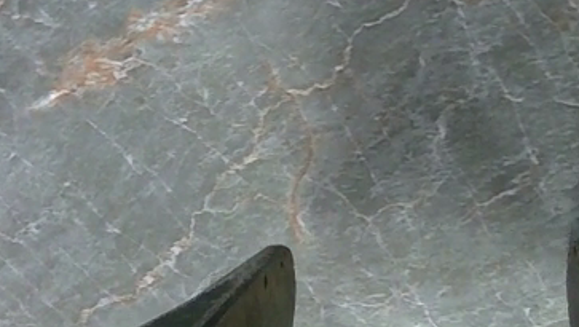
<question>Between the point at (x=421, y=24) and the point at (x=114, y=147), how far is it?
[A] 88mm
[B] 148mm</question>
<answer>A</answer>
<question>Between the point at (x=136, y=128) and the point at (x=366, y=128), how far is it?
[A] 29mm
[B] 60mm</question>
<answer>B</answer>
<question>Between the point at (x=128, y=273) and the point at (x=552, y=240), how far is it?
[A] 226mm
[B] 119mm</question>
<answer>B</answer>
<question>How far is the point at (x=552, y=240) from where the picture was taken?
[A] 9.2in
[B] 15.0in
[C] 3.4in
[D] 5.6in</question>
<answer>D</answer>
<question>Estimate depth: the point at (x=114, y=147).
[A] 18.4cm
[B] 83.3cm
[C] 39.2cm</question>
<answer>A</answer>
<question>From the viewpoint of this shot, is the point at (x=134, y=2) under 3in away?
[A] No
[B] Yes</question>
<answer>A</answer>
